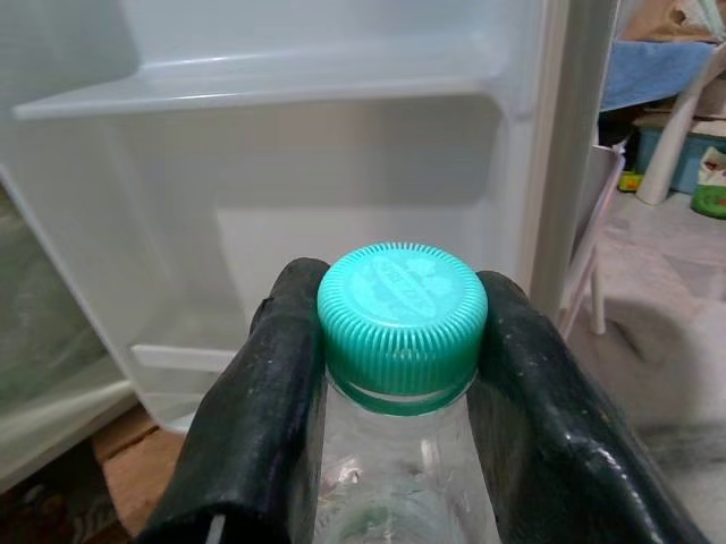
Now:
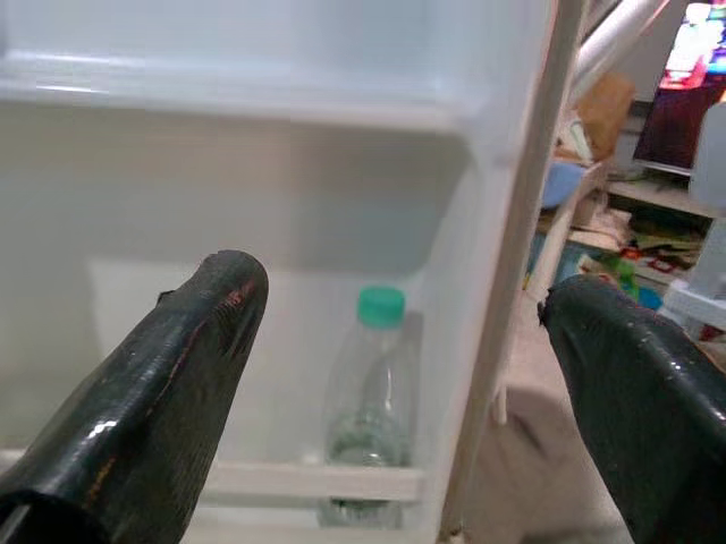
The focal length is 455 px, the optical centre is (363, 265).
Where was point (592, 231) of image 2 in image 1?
[723, 120]
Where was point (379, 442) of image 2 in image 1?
hidden
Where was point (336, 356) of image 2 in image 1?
hidden
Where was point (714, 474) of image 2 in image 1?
on the gripper
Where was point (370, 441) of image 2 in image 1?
hidden
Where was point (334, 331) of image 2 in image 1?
hidden
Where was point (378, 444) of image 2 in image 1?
hidden
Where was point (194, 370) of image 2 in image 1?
on the gripper
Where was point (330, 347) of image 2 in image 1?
hidden
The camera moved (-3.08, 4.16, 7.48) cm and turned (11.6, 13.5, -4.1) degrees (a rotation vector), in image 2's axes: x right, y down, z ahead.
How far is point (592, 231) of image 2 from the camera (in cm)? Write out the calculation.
Match in image 1: (723, 120)
Lens distortion: small
Corrected for the turn = (723, 120) rotated by (-11.6, -13.5, 4.1) degrees = (570, 247)
Parallax in x = 570 − 592 = -22 px
Pixels from centre = 570 − 363 = 207 px
Depth = (focal length × move right − pixels from centre × move ahead) / parallax = (455 × (-3.08) − 207 × 7.48) / (-22) = (-1401.4 − 1548.36) / (-22) = -2949.76 / (-22) = 134.1 cm
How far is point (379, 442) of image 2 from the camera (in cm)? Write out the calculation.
Match in image 1: hidden, so can't triangulate
Estimated depth ≈ 32.3 cm
